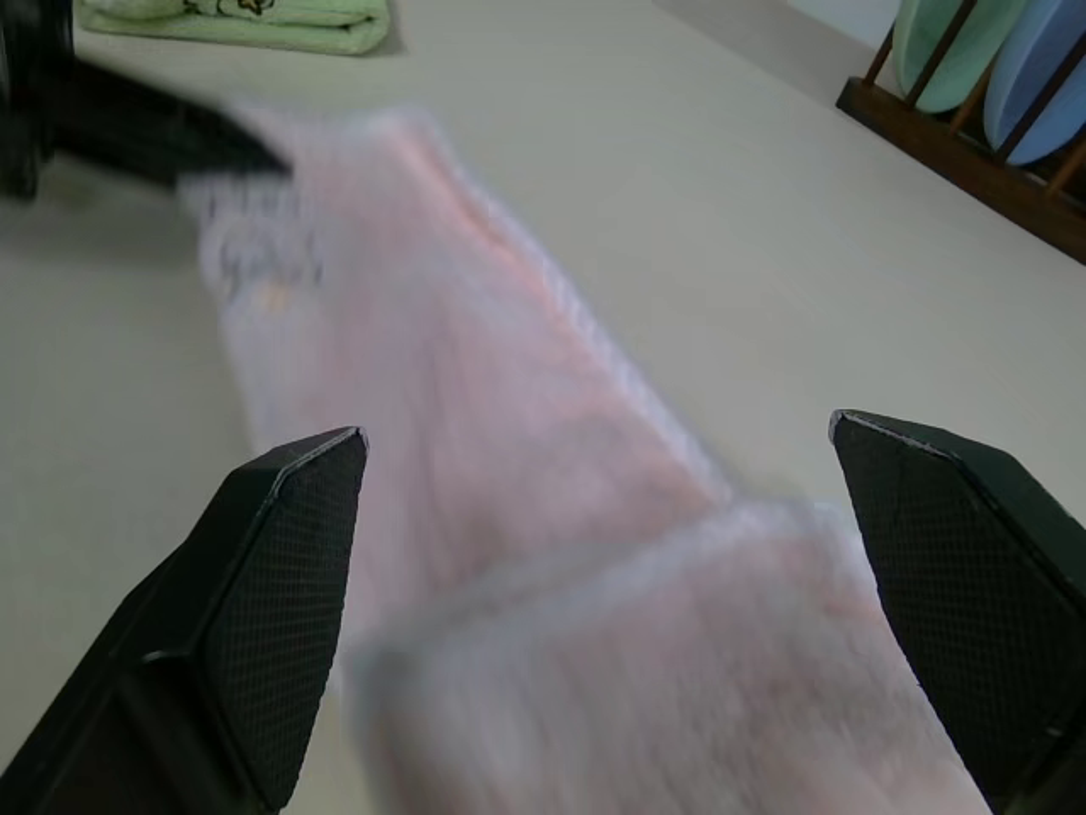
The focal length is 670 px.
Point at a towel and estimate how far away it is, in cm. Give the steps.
Position in the image: (326, 26)
Endpoints: (85, 28), (389, 28)
Span in pixels = 389 - 85 = 304 px
Physical span ≈ 15.5 cm
Distance from the camera = focal length * physical span / span in pixels = 670 * 15.5 / 304 = 34.2 cm
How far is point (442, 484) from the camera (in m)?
0.19
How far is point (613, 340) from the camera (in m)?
0.24
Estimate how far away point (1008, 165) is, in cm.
41.2
